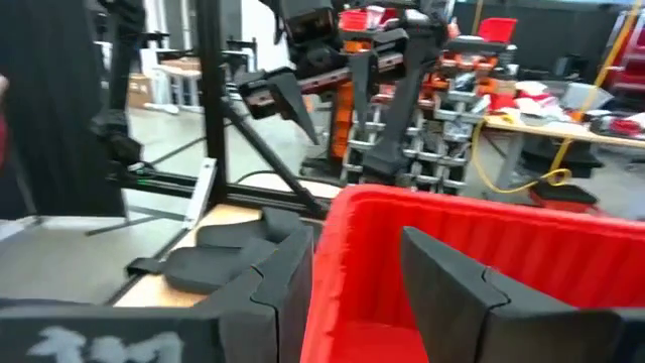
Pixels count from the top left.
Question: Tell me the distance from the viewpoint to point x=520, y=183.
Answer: about 92.1in

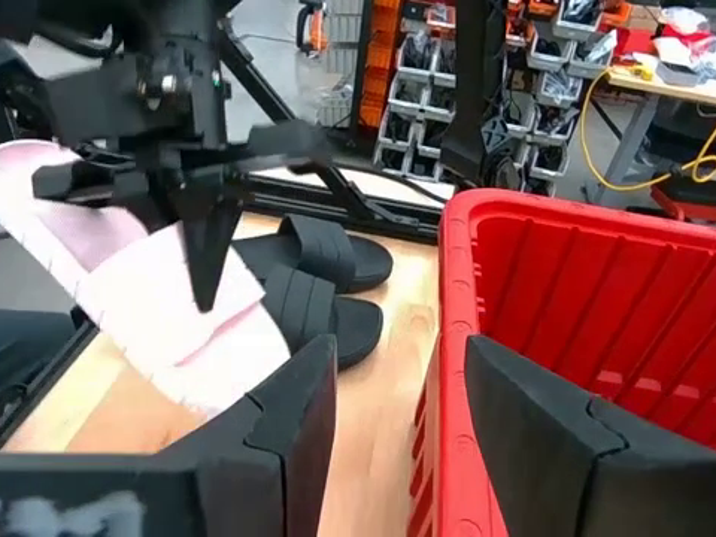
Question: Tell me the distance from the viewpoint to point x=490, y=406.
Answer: about 3.5in

